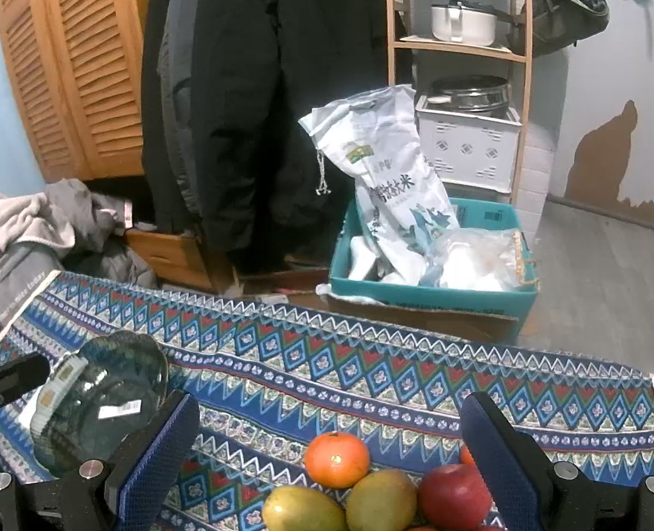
Operator: What depth does the camera see the wooden shelf @ (457,47) at? Report lengths in cm. Round it. Leave out the unit.
Robot: 59
Operator: From where the camera stands, is pixel (59,436) or the teal crate @ (434,278) closer?
Robot: pixel (59,436)
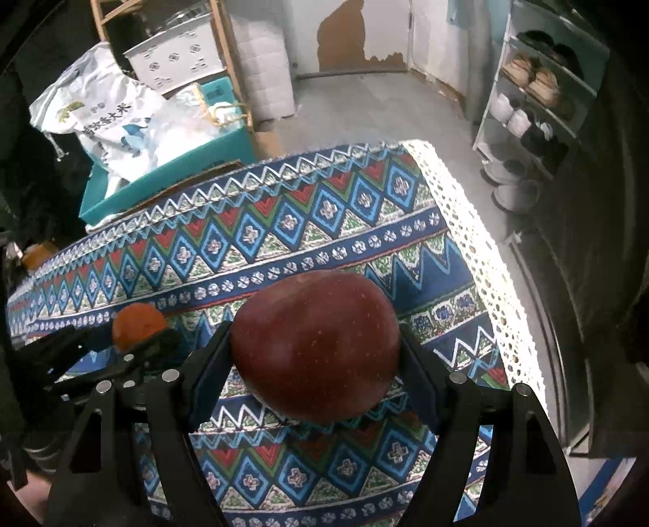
Operator: What depth does the camera see the cloth-covered table @ (292,226) at? Report lengths in cm. Round it. Leave out the unit.
Robot: 22
Operator: From where the camera stands, is the orange @ (138,322) or the apple @ (316,345) closer?
Robot: apple
